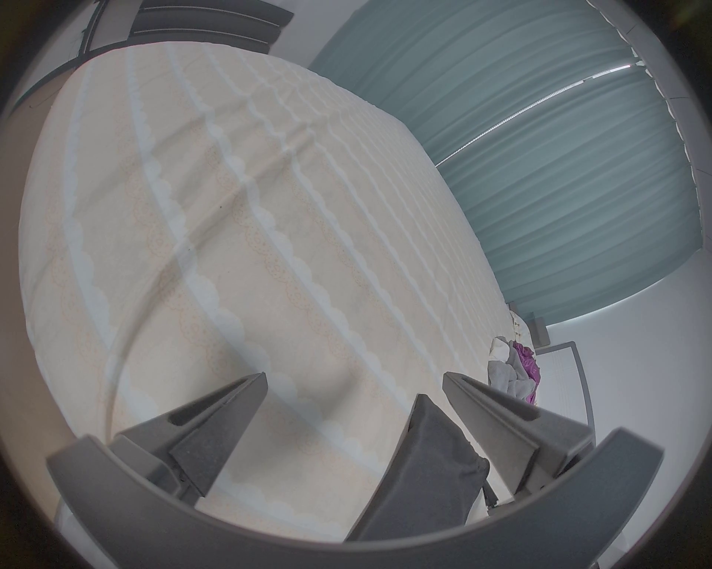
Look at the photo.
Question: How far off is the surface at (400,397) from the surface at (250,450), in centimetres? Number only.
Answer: 16.1

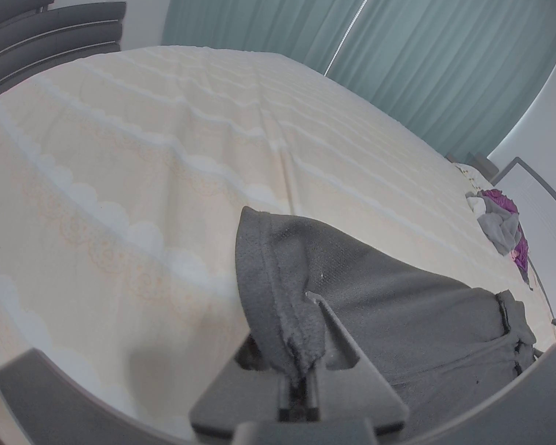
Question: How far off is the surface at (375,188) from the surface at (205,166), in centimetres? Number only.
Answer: 21.2

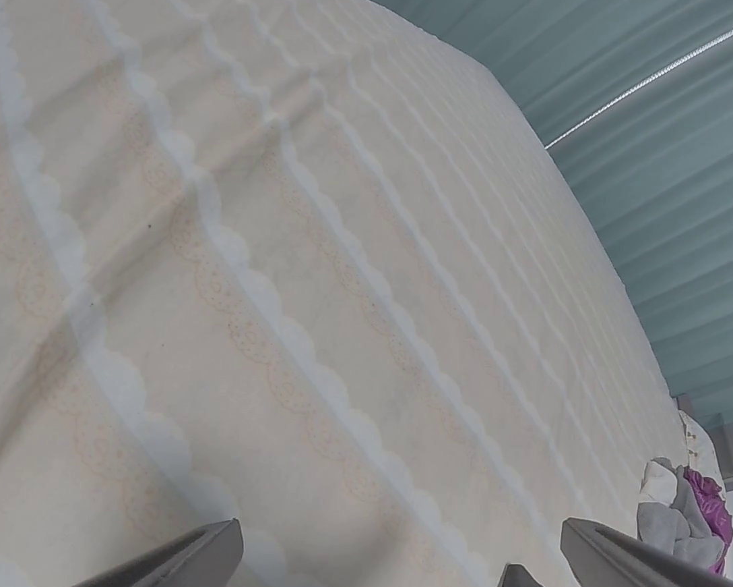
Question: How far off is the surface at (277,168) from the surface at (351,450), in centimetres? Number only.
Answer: 17.3

